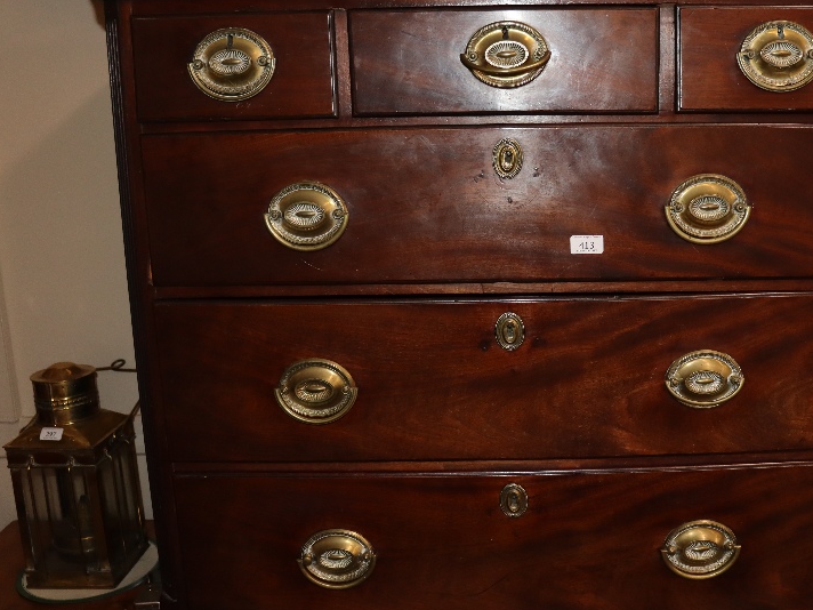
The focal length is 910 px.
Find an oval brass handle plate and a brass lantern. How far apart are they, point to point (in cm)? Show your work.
Oval brass handle plate: pixel (780, 56), depth ≈ 102.2 cm
Brass lantern: pixel (77, 486), depth ≈ 131.9 cm
Gap in the image plane ≈ 109.3 cm
Depth gap = 131.9 - 102.2 = 29.7 cm
Straight-line distance = sqrt(gap in the image plane^2 + depth gap^2) = sqrt(109.3^2 + 29.7^2) = 113.3 cm
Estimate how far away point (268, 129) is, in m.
1.04
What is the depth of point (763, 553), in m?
1.14
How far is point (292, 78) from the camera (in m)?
1.03
